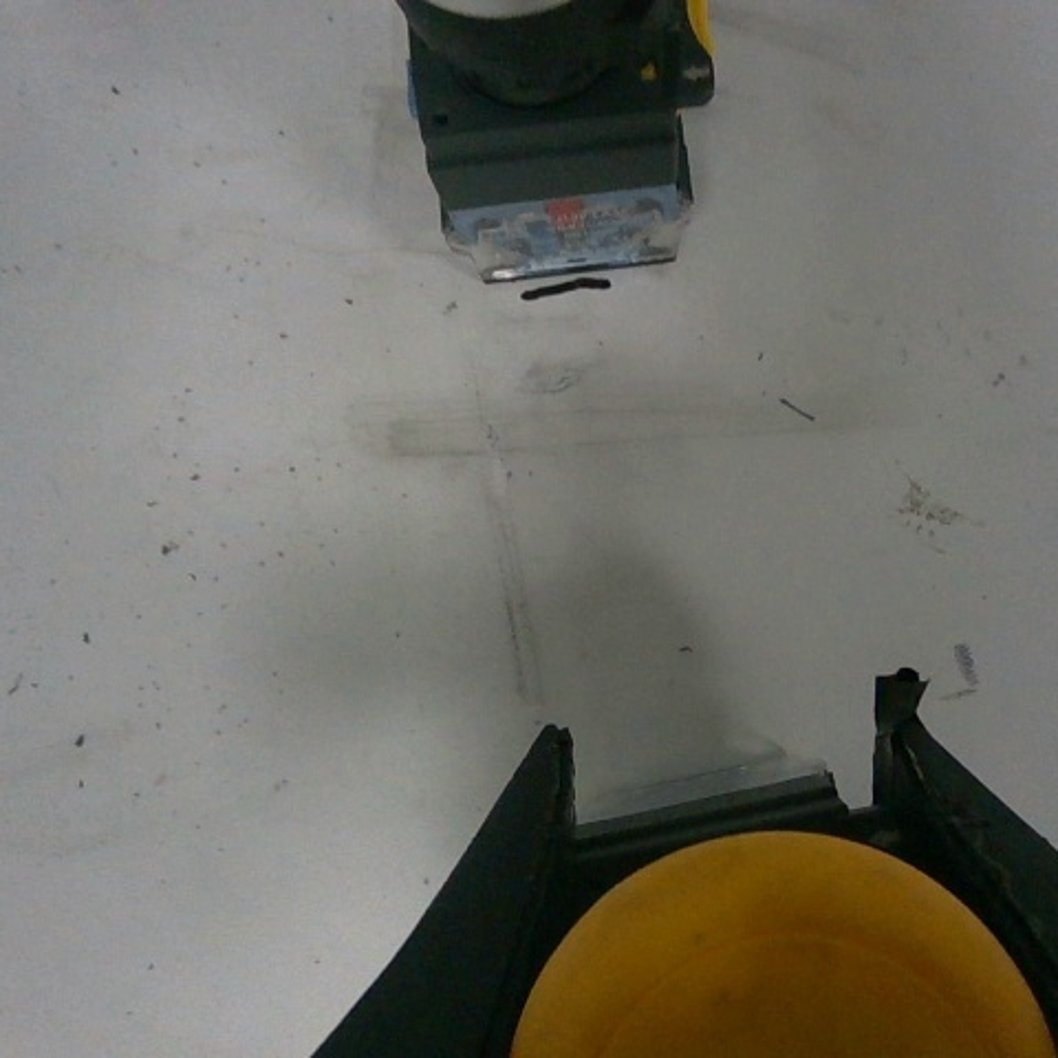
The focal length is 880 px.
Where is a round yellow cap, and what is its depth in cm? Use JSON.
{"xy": [783, 951], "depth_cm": 5.9}
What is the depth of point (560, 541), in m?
0.140
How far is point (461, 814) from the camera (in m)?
0.136
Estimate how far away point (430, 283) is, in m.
0.147
